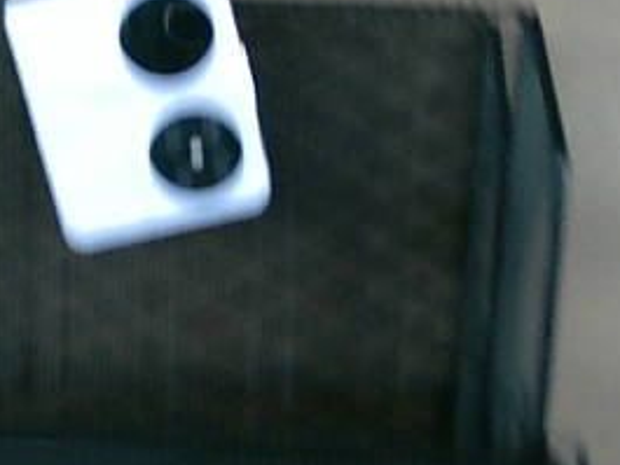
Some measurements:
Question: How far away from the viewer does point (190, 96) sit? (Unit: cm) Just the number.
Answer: 29.7

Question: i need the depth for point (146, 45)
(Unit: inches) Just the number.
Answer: 11.5

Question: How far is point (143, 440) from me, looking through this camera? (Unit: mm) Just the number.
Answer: 261

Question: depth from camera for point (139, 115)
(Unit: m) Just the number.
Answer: 0.297

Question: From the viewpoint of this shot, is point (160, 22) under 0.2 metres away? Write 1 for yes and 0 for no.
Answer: 0

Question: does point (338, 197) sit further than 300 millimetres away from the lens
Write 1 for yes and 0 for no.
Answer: 1

